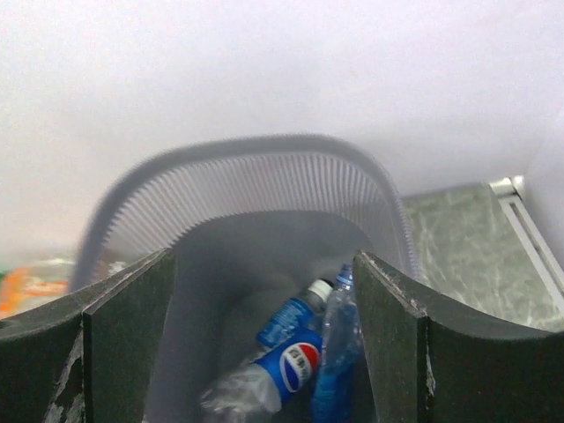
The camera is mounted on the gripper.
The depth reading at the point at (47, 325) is 7.3 cm.
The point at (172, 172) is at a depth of 34.6 cm.
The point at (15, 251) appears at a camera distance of 61.3 cm.
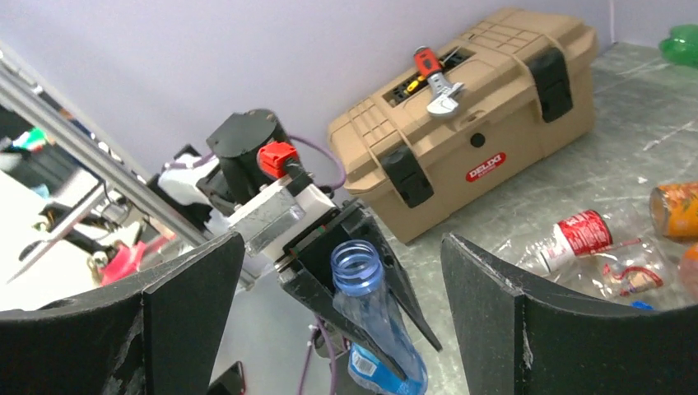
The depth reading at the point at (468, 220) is 64.7 cm.
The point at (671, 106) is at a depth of 58.7 cm.
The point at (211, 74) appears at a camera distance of 65.2 cm.
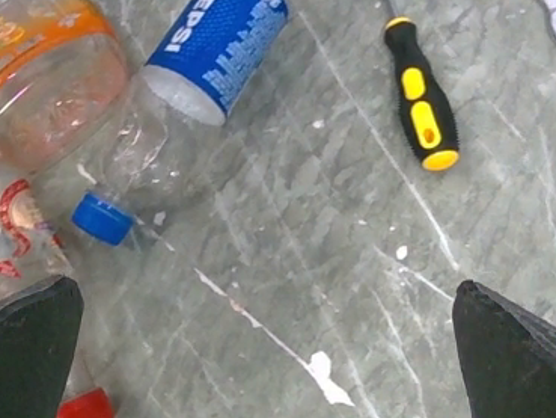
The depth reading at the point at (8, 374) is 11.4 cm.
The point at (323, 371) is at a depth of 35.0 cm.
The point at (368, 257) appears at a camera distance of 37.2 cm.
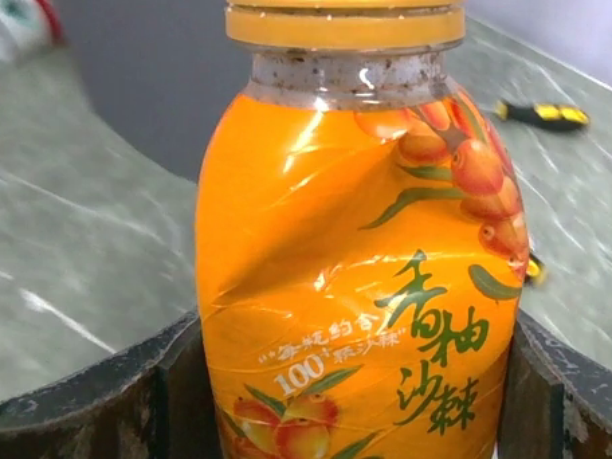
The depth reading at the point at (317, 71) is 8.7 cm.
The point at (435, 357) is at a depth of 9.4 cm.
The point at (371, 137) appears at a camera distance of 8.5 cm.
